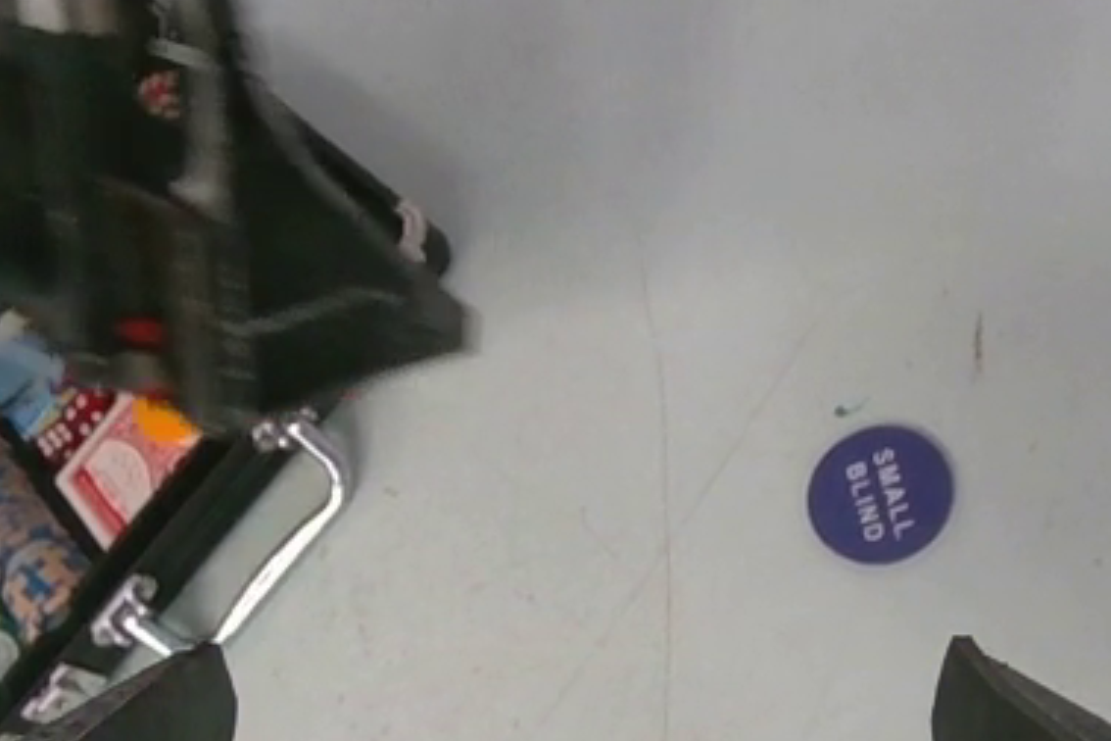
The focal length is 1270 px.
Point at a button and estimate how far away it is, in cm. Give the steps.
Pixel: (877, 492)
Edge pixels: (806, 495), (953, 495)
Span in the image = 953 - 806 = 147 px
True span: about 4.8 cm
Depth = focal length * true span / span in the image = 1270 * 4.8 / 147 = 41.5 cm
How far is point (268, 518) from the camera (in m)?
0.531
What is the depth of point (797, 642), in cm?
41.6
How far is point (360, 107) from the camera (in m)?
0.591
